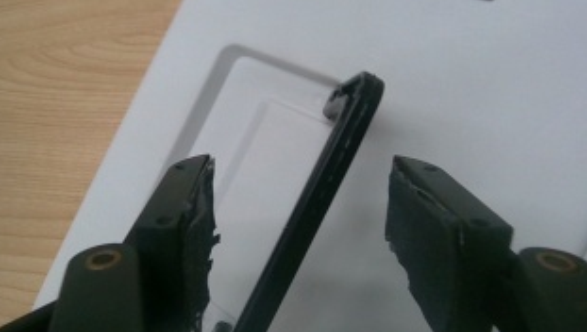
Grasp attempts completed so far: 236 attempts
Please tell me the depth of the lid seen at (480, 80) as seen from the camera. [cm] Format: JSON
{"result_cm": 15.0}

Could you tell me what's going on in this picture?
Two dark gripper jaws reach in from the lower left and right, on either side of a slim black bar. The bar is fixed to a smooth white panel with a recessed outline, and a wood-grained surface shows at the left.

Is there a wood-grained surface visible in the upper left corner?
Yes, light brown wood grain shows in that corner.

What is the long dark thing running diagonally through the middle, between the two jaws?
It looks like a black handle attached to the white surface.

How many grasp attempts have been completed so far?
236 attempts

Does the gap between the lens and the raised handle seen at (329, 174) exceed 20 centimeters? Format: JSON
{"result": false}

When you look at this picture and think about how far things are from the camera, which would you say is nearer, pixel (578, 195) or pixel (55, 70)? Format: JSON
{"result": "pixel (578, 195)"}

